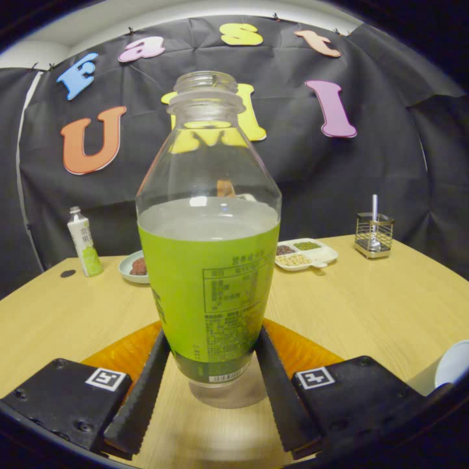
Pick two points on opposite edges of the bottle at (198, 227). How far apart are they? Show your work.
Physical size: about 5.9 cm
Endpoints: (138, 223), (278, 234)
Size in pixels = sqrt((278 - 138)^2 + (234 - 223)^2) = 140 px
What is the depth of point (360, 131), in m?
0.544
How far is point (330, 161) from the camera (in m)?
0.605
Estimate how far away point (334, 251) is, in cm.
44.7
